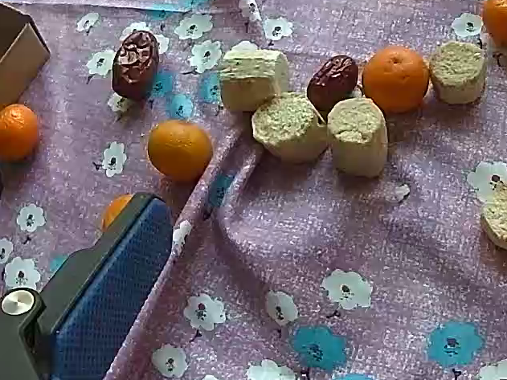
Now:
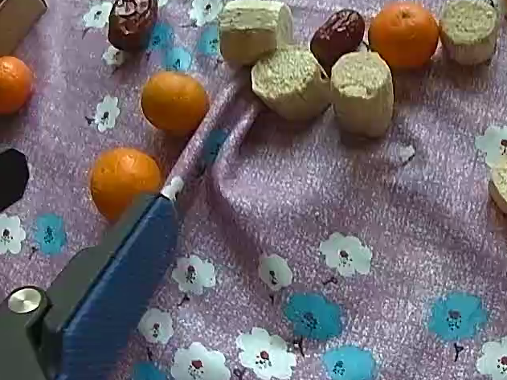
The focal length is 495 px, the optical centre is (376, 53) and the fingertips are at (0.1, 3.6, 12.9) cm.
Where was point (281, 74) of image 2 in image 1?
[280, 121]
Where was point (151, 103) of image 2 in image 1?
[157, 149]
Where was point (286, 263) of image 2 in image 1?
[291, 300]
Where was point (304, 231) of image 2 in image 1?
[308, 269]
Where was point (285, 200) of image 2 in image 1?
[289, 240]
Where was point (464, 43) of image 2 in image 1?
[453, 85]
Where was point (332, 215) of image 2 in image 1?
[333, 253]
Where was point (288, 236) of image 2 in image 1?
[293, 274]
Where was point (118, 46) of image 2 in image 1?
[122, 94]
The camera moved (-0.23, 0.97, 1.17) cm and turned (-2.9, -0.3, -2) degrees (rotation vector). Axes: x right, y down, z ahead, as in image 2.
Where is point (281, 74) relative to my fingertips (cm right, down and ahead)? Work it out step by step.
Match in image 1: (280, 121)
Lens distortion: too large to triangulate
Estimated depth ≈ 22.3 cm
Right of the camera = (x − centre x) × depth / focal length = (281 − 376) × 22.3 / 495 = -4.3 cm
Down from the camera = (y − centre y) × depth / focal length = (74 − 53) × 22.3 / 495 = 0.9 cm
Offset = (right, down, depth) − fingertips = (-4.3, 0.9, 22.3) − (0.1, 3.6, 12.9) = (-4.4, -2.7, 9.4) cm
Between the fingers? no
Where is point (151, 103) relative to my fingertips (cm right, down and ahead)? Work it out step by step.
Match in image 1: (157, 149)
Lens distortion: too large to triangulate
Estimated depth ≈ 21.1 cm
Right of the camera ≈ -10.4 cm
Down from the camera ≈ 2.3 cm
Offset = (right, down, depth) − fingertips = (-10.4, 2.3, 21.1) − (0.1, 3.6, 12.9) = (-10.5, -1.3, 8.2) cm
Between the fingers? no
